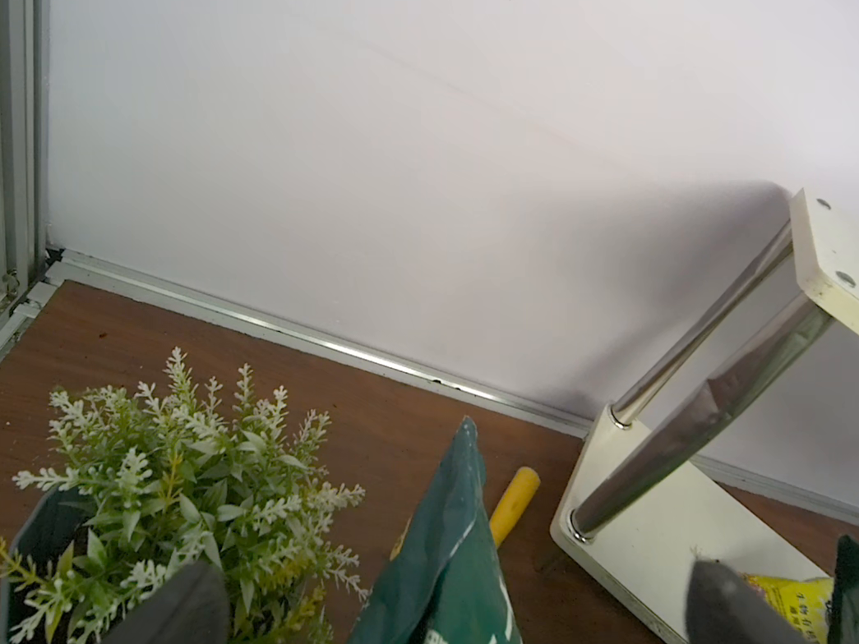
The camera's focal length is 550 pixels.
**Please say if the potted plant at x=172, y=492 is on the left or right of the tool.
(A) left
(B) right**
A

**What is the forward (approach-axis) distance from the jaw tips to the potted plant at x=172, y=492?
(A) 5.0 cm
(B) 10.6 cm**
B

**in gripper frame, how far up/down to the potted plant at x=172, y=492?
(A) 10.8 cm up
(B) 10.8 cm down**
B

